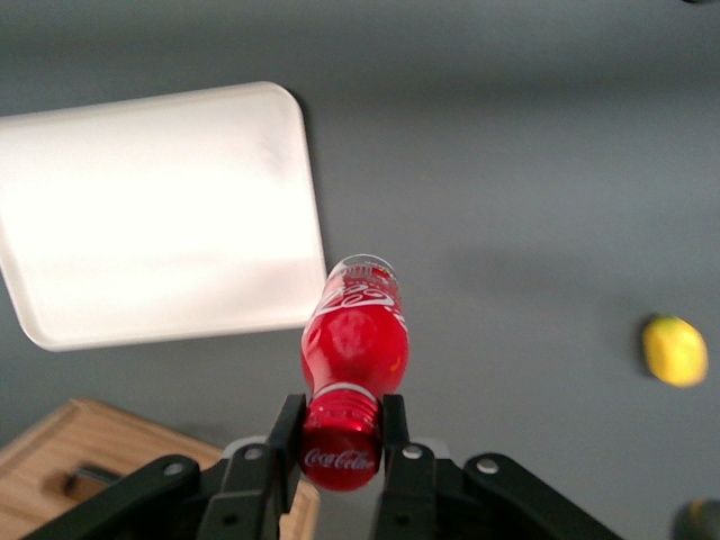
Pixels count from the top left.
The distance from pixel (408,48) to the tray seen at (147,214) is 13 inches.
The Euclidean distance from the coke bottle seen at (351,344) to the small yellow fruit seen at (675,351) measures 18 inches.
The camera sees the small yellow fruit seen at (675,351) at a depth of 18 inches.
The estimated distance from pixel (350,225) to pixel (650,44) is 14 inches.
The depth of the coke bottle seen at (351,344) is 7 inches.
From the viewpoint of this photo, pixel (359,38) is 17 inches away.
distance from pixel (546,290) to pixel (588,298) is roughly 2 inches
